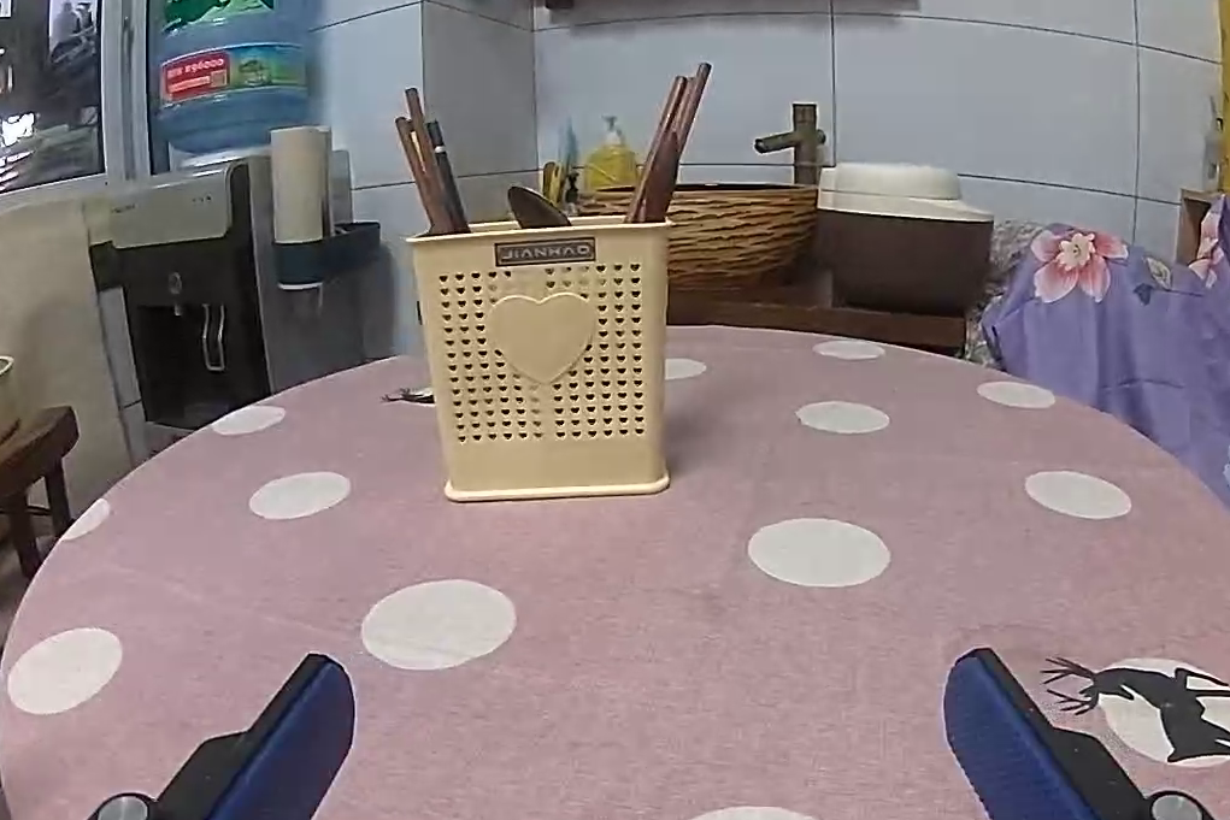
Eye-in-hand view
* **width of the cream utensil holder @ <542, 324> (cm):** 13.0
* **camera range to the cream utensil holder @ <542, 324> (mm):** 390
